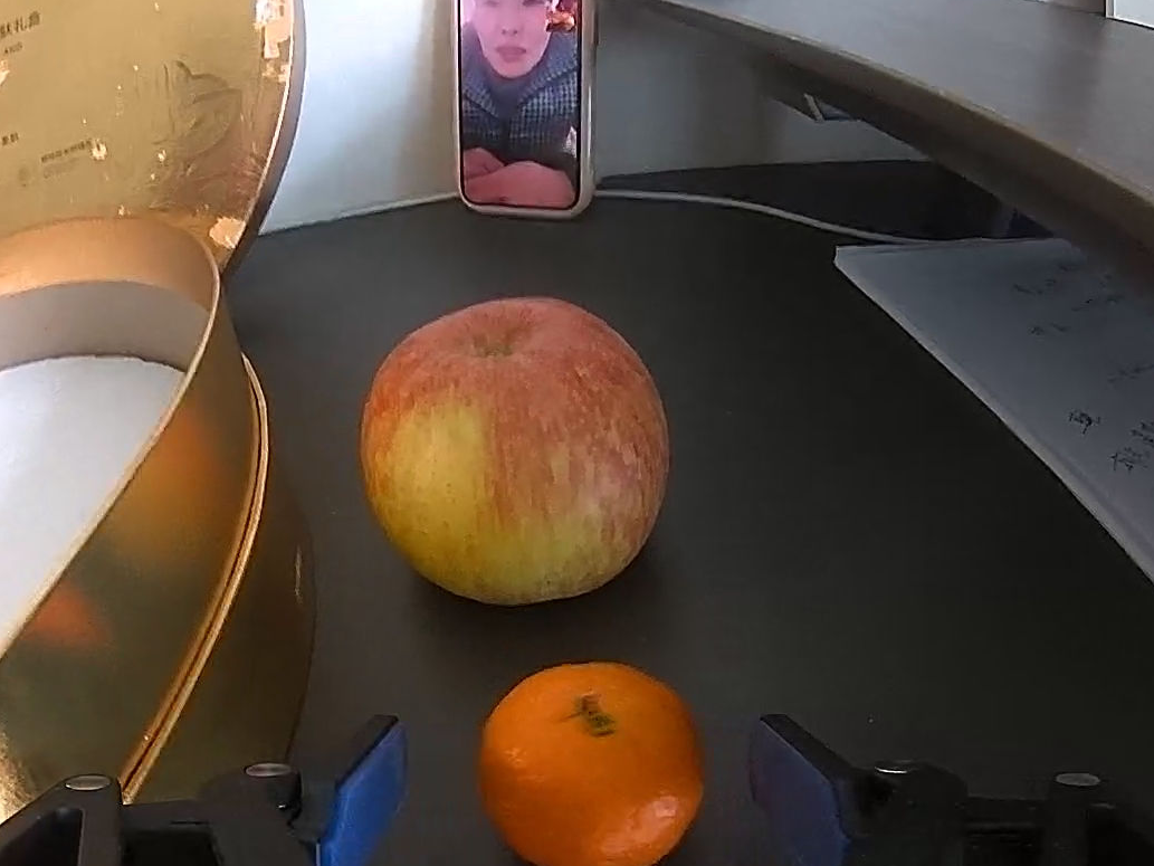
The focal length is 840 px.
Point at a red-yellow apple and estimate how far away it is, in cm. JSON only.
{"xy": [512, 425], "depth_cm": 18.2}
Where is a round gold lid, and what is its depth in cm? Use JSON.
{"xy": [53, 16], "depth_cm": 27.1}
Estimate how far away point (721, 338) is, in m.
0.316
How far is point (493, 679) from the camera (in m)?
0.198
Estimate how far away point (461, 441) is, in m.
0.182
